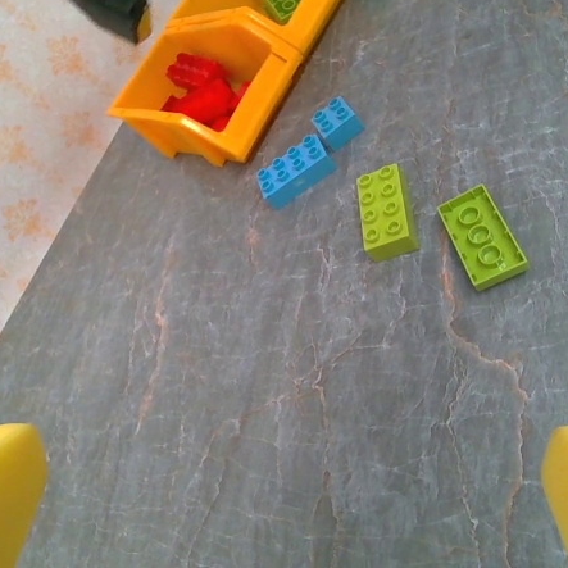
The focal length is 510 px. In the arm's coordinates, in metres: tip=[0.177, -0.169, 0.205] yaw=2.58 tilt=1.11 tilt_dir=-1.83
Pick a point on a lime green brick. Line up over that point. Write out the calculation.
Lime green brick: at (490, 253)
Going straight down, the gripper lands at: (518, 528)
Offset right in the picture ≈ 0.020 m (measured parallel to the ground, though from here the point appears left of the landing spot)
Offset up in the picture ≈ 0.143 m
Picture right, in the arm's axes = (cos(yaw), sin(yaw)) = (cos(2.58), sin(2.58)) = (-0.846, 0.533)
Picture up, in the arm's axes = (-sin(yaw), cos(yaw)) = (-0.533, -0.846)
Move = offset right × picture right + offset up × picture up = 0.020 × (-0.846, 0.533) + 0.143 × (-0.533, -0.846) = (-0.093, -0.110) m
Target = tip + move = (0.177, -0.169) + (-0.093, -0.110) = (0.084, -0.279) m
Length of the move = √((-0.093)² + (-0.110)²) = 0.144 m
Already lined up (within 0.02 m)? 0.144 ≥ 0.02, so no
